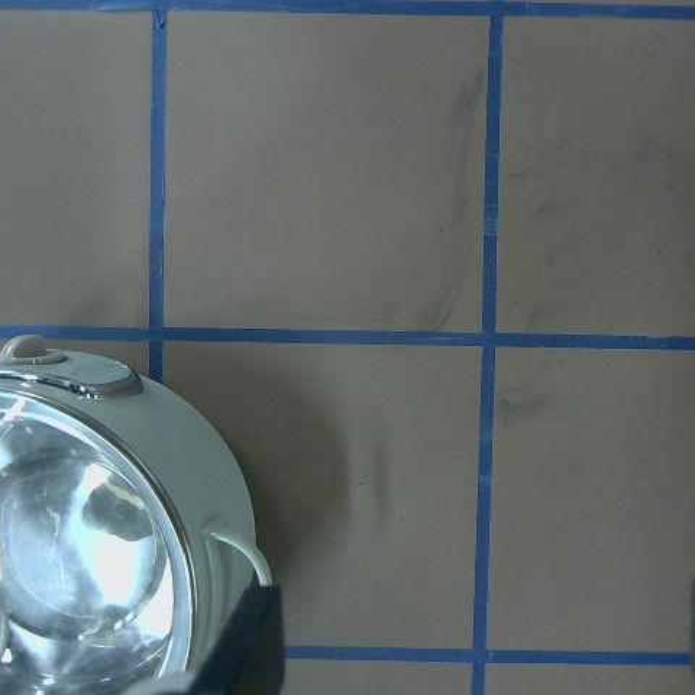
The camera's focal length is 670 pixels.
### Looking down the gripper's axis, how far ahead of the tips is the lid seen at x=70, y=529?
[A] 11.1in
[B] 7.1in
A

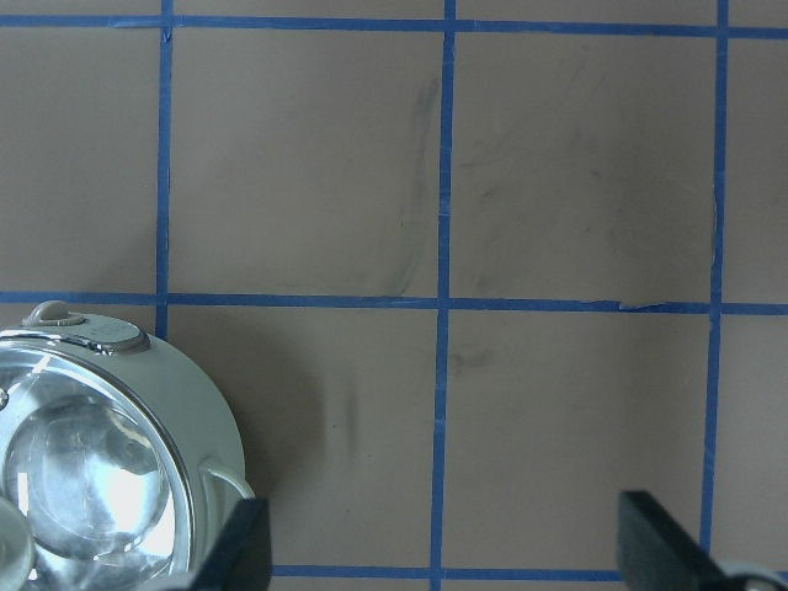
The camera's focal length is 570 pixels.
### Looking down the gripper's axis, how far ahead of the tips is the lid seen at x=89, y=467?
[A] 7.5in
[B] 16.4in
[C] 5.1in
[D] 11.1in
D

